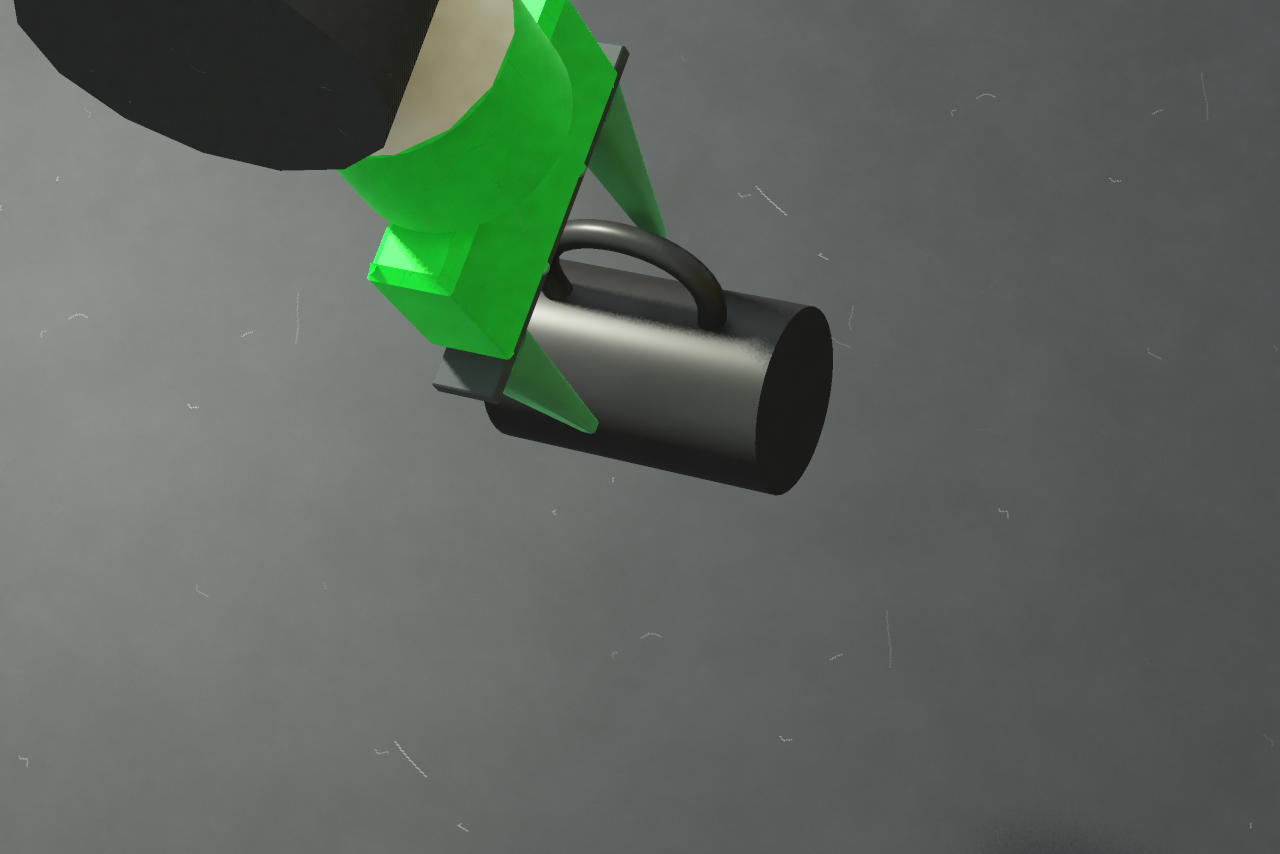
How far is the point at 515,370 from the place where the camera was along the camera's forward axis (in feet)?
2.383

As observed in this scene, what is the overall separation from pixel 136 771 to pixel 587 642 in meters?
0.207

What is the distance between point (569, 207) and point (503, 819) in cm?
39.0

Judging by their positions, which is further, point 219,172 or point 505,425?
point 219,172

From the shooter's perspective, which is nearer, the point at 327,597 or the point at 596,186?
the point at 327,597

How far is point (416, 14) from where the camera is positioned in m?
0.567

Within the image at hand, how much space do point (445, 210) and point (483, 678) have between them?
0.441 m

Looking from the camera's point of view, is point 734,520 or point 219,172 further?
point 219,172

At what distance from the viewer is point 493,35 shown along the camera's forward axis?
62.6cm

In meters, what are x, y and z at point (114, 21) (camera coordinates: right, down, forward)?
(-0.123, -0.095, 0.560)

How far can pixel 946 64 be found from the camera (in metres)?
1.183

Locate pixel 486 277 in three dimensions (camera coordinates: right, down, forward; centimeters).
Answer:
(-4.4, -4.3, 69.2)

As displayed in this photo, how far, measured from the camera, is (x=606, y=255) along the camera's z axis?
3.773 ft

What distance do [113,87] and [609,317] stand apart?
264 millimetres

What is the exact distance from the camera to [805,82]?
1182mm

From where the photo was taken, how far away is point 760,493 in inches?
43.25

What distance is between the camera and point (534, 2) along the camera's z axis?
700mm

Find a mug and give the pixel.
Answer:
(677,365)
